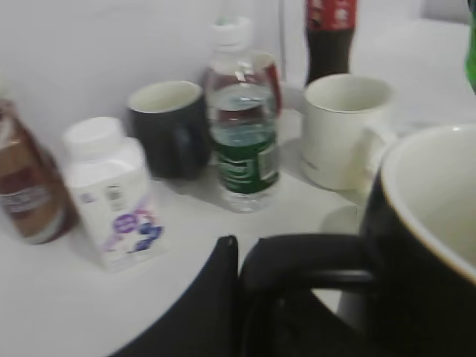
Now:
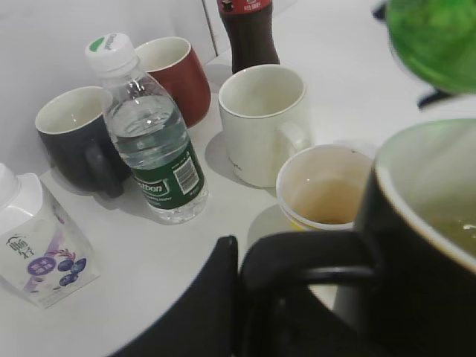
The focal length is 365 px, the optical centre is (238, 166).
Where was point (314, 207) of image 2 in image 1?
hidden
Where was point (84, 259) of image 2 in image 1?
[161, 227]
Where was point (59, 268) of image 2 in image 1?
[139, 231]
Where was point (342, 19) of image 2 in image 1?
[409, 58]
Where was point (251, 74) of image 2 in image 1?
[335, 79]
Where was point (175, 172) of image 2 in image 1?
[259, 154]
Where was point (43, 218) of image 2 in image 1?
[140, 174]
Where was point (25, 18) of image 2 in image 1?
[133, 13]
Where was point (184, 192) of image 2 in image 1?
[262, 178]
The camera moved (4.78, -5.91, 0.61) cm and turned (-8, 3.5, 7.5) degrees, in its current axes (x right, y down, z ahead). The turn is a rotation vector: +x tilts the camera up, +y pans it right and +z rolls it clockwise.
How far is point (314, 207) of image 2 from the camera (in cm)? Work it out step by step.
Same point in image 1: hidden, so can't triangulate
Depth ≈ 29.5 cm
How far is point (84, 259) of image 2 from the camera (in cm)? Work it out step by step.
Same point in image 1: (161, 227)
Lens distortion: small
Corrected for the turn = (161, 227) rotated by (8, -3.5, -7.5) degrees = (144, 187)
Disparity in y = 187 - 259 = -72 px
Pixels from centre = 187 - 166 = 21 px
Depth = (focal length * move down - pixels from centre * move ahead) / disparity = (365 * (-5.91) - 21 * 0.61) / (-72) = (-2157.15 - 12.81) / (-72) = -2169.96 / (-72) = 30.1 cm
